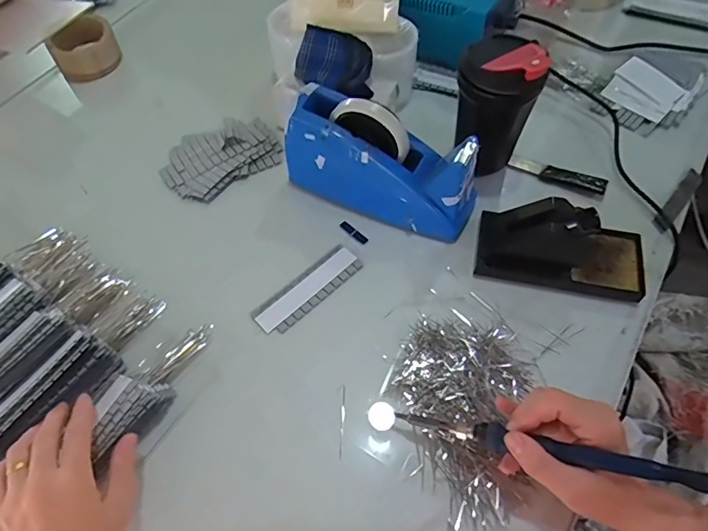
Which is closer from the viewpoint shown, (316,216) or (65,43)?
(316,216)

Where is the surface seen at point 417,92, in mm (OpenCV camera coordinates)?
(86, -237, 674)

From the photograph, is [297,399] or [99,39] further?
[99,39]

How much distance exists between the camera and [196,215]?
1.860 ft

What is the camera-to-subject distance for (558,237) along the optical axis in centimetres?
48.7

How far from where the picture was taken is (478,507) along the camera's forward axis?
40.0 cm

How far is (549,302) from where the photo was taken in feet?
1.64

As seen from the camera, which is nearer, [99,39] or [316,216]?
[316,216]

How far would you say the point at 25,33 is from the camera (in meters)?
0.71

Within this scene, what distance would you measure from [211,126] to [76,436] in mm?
459

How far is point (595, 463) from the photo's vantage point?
35.8cm

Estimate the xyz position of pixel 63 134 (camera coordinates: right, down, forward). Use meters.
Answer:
(-0.420, -0.188, 0.678)

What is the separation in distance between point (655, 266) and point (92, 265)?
1.988 feet

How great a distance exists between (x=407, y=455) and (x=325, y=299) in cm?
17.1

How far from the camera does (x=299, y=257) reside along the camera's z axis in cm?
54.1

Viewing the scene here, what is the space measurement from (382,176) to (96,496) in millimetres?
388

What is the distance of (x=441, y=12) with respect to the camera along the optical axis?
63.7cm

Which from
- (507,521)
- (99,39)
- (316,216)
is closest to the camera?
(507,521)

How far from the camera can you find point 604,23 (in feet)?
2.49

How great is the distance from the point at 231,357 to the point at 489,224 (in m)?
0.31

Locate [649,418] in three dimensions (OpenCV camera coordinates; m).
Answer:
(0.476, 0.248, 0.814)

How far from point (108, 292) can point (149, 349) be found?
3.34 inches

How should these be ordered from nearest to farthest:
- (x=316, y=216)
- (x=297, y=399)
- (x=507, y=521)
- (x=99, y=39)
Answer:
(x=507, y=521) → (x=297, y=399) → (x=316, y=216) → (x=99, y=39)
